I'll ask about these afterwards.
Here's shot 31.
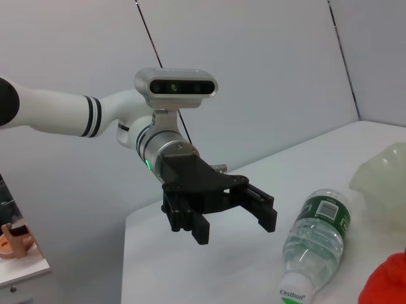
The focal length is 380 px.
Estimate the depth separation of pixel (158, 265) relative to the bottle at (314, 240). around 6.9 inches
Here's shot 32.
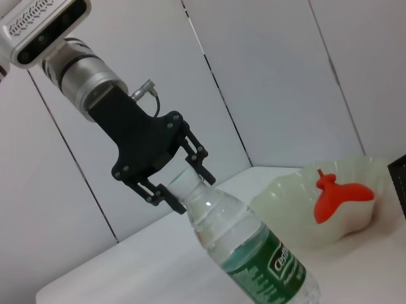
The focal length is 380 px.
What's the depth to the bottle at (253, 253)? around 13.3 inches
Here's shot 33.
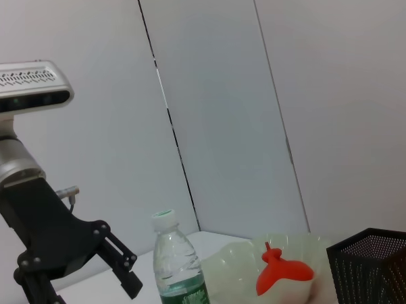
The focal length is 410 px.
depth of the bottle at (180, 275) around 19.7 inches
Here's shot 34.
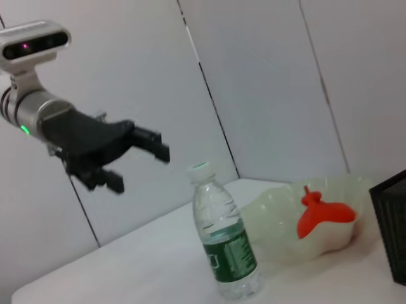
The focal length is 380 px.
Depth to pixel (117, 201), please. around 36.5 inches
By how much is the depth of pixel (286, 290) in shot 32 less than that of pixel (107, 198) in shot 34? 22.7 inches
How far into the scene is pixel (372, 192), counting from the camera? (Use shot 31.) around 19.5 inches
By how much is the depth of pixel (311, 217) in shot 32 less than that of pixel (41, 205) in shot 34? 10.5 inches
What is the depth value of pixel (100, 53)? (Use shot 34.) around 35.5 inches
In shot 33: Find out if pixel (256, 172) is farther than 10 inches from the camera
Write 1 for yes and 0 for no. 1
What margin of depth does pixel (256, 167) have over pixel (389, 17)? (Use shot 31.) around 6.4 inches
